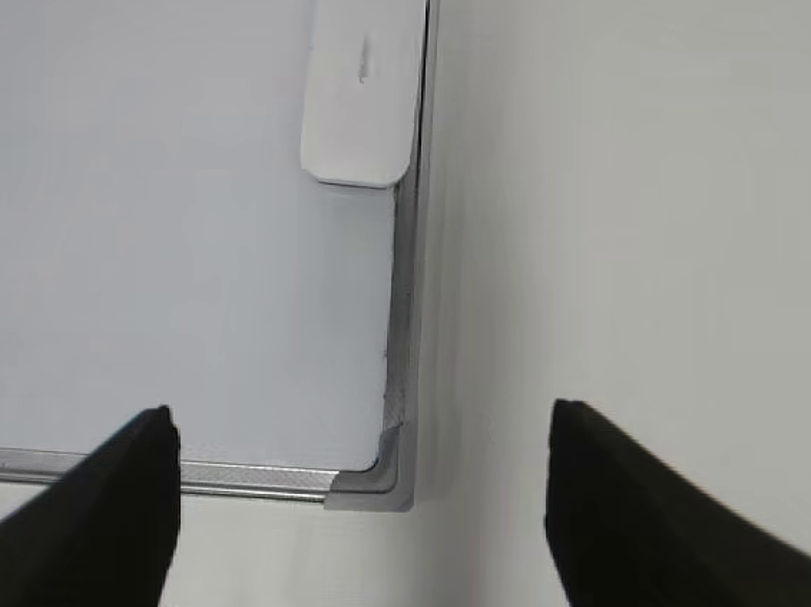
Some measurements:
Q1. My fingers need to get to the white rounded-rectangular plastic eraser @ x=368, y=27. Left or right, up or down, forward or back, by how much each in cm?
A1. right: 1, up: 5 and forward: 35

